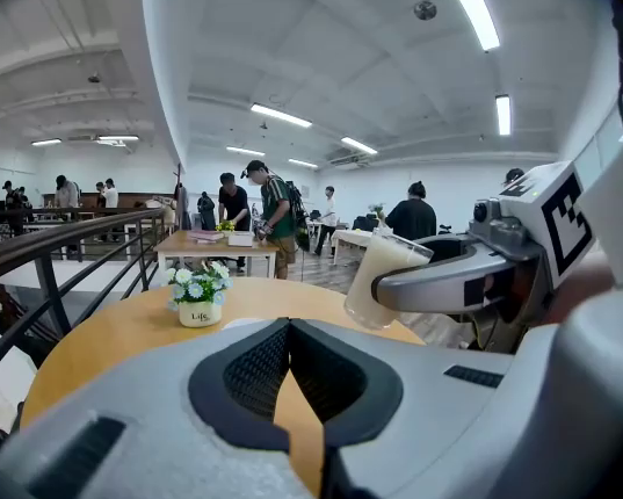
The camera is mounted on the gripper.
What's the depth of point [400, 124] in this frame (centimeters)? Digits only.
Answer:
375
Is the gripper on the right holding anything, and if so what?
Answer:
Yes, it's holding a clear cup with a pale, cloudy look.
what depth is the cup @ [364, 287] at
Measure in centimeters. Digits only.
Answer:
14
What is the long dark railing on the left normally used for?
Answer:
Stopping people from falling
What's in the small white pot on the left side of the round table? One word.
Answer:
Flowers
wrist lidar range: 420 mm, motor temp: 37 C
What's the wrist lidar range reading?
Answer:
420 mm
